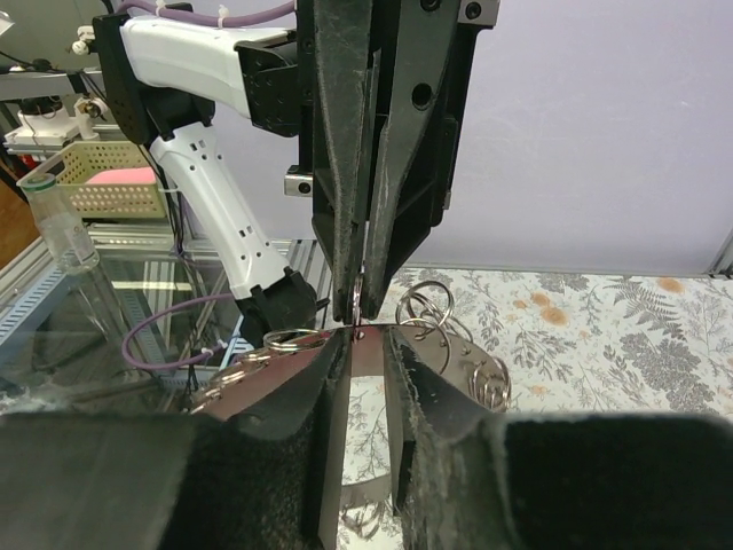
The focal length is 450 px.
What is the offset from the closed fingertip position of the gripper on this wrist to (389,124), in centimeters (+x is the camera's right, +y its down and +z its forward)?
(0.7, -7.3, 0.8)

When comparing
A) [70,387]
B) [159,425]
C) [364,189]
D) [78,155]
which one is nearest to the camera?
[159,425]

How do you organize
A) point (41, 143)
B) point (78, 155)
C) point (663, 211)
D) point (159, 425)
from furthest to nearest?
1. point (41, 143)
2. point (78, 155)
3. point (663, 211)
4. point (159, 425)

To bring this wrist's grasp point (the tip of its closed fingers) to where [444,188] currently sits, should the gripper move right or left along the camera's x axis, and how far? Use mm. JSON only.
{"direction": "right", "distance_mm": 34}

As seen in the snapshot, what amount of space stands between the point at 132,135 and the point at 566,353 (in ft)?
2.020

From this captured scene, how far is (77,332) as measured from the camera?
0.684 meters

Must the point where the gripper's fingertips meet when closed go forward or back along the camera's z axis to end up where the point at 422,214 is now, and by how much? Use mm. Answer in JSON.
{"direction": "forward", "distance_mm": 53}

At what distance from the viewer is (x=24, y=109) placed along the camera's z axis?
1.172m

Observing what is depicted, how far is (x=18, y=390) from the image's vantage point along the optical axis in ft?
1.952

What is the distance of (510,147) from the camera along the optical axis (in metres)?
0.725

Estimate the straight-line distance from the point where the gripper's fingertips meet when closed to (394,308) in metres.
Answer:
0.571

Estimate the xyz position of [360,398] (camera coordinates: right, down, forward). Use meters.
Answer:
(-0.013, 0.153, 0.582)

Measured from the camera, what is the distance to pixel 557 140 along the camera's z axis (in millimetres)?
711

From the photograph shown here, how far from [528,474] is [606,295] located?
80.6cm

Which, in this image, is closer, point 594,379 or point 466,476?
point 466,476

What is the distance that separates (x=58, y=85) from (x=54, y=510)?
84.0cm

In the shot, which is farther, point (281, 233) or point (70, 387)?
point (281, 233)

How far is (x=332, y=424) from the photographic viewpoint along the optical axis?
3.30 inches

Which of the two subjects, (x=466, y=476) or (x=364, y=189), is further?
(x=364, y=189)

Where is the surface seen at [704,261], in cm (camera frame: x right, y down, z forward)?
(63.2, -3.5, 83.7)

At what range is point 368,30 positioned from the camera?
158 mm

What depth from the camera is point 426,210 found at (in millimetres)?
202

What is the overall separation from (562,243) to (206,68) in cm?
69.4

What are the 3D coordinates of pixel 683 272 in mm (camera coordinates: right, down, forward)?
(602, -16, 854)

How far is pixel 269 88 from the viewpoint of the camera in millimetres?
298

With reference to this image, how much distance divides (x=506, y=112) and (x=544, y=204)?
0.184 meters

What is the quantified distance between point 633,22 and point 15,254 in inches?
95.78
